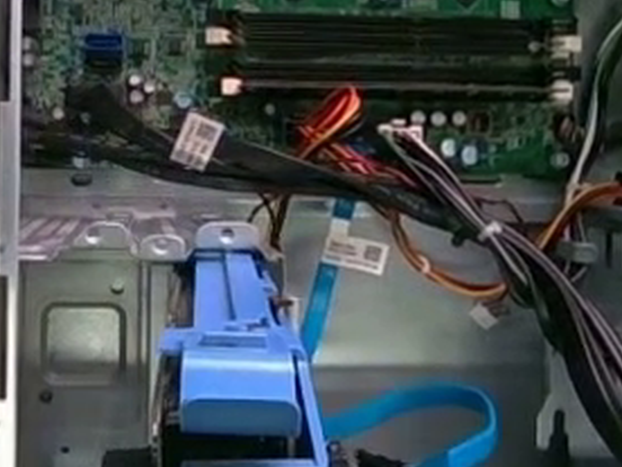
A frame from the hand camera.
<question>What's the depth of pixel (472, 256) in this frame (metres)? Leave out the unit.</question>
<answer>0.421</answer>
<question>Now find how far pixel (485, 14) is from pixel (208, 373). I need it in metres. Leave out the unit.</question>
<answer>0.305</answer>
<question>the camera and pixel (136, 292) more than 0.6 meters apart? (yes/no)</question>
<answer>no</answer>
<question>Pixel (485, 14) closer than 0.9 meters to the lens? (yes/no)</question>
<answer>yes</answer>
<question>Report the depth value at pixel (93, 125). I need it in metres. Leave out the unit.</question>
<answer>0.327</answer>
